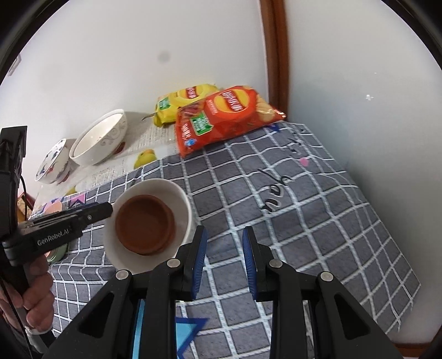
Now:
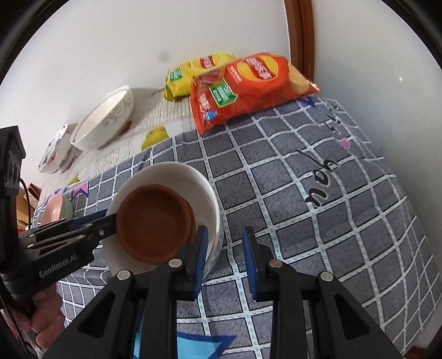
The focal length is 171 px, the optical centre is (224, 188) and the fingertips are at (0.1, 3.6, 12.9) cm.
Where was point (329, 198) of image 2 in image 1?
[281, 206]
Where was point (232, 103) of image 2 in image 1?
[208, 132]
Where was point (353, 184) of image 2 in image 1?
[304, 194]
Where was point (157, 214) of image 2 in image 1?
[147, 216]
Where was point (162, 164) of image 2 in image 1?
[151, 180]
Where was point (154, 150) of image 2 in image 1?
[144, 169]
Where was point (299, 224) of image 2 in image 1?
[255, 226]
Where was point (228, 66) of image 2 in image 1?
[207, 99]
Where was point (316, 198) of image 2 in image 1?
[270, 206]
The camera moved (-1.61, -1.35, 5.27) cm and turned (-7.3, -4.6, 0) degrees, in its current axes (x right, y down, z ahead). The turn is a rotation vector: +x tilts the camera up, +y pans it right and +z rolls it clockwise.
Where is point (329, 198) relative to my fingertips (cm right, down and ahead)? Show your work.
Same point in image 1: (281, 206)
Lens distortion: too large to triangulate
Estimated depth ≈ 14.5 cm
Right of the camera ≈ 10.4 cm
Down from the camera ≈ 1.0 cm
Offset = (right, down, depth) − fingertips = (10.4, 1.0, 14.5) − (0.1, 3.6, 12.9) = (10.3, -2.6, 1.6) cm
Between the fingers? no
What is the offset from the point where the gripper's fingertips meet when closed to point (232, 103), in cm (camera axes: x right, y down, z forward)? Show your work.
Same point in image 1: (208, 132)
Lens distortion: too large to triangulate
Estimated depth ≈ 21.0 cm
Right of the camera ≈ 1.0 cm
Down from the camera ≈ -11.4 cm
Offset = (right, down, depth) − fingertips = (1.0, -11.4, 21.0) − (0.1, 3.6, 12.9) = (0.9, -15.0, 8.1) cm
Between the fingers? no
